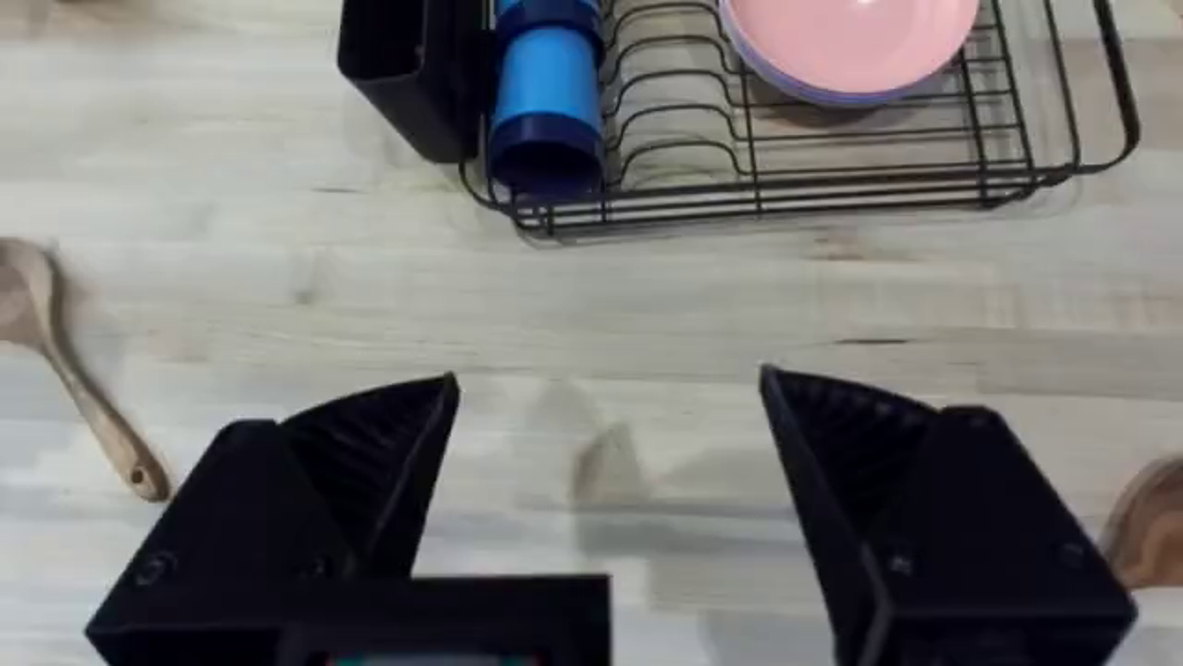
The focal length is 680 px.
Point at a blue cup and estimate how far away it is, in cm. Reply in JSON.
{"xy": [548, 126], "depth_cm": 40.9}
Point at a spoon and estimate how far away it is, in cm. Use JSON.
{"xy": [1143, 530], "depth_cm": 41.9}
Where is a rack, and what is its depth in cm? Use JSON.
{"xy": [725, 150], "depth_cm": 50.2}
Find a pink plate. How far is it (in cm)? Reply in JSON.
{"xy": [856, 47], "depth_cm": 48.0}
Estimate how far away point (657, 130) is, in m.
0.510
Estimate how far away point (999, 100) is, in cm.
49.8
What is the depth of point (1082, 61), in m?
0.506
